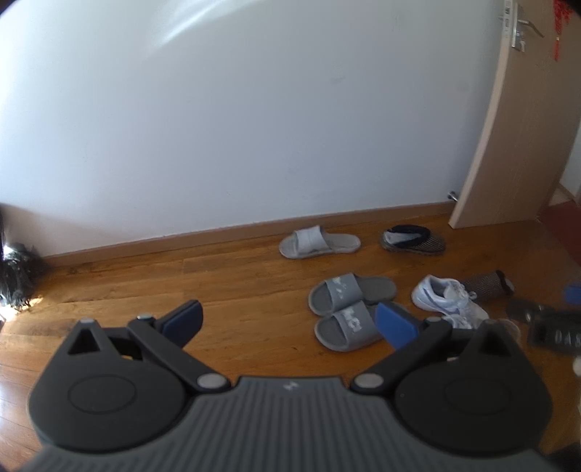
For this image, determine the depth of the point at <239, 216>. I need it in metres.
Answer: 0.812 metres
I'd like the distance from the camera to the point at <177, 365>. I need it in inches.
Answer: 2.6 inches
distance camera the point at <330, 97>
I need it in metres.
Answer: 0.629 metres
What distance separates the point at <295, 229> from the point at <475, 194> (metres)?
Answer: 0.662 metres
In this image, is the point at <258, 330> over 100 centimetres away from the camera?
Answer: no
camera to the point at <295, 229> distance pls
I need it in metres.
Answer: 0.890 metres
